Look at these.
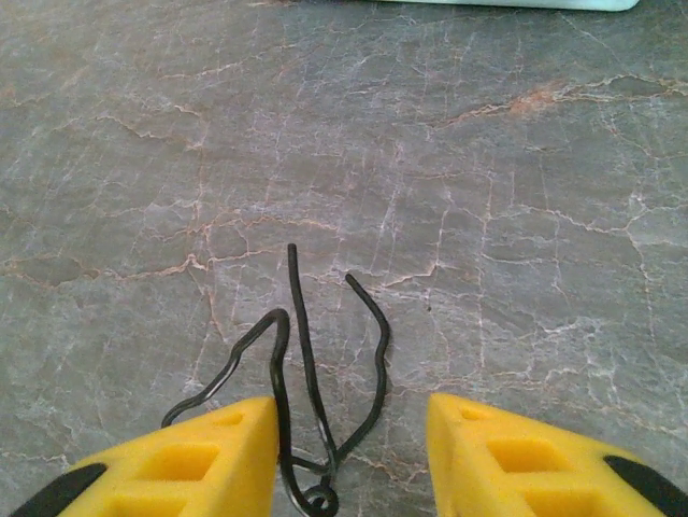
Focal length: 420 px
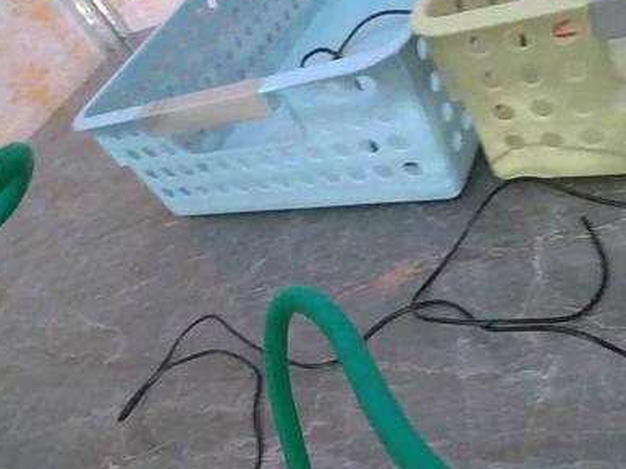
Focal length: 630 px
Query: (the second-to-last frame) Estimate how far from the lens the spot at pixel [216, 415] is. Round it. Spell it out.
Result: Eight centimetres.
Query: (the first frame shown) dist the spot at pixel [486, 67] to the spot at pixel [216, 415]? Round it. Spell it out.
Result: Sixteen centimetres.
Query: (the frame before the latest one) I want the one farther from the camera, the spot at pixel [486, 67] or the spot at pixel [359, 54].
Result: The spot at pixel [359, 54].
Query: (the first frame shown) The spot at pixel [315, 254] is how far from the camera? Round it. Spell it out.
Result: Sixteen centimetres.
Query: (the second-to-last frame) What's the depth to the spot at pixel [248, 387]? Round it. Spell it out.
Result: Fifteen centimetres.
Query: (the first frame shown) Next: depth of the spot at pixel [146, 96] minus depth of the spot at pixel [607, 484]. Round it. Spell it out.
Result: Nineteen centimetres.
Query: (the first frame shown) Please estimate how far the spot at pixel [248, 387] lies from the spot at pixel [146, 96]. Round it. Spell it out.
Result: Nineteen centimetres.
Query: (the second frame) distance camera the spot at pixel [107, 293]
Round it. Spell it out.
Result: Thirty-eight centimetres.
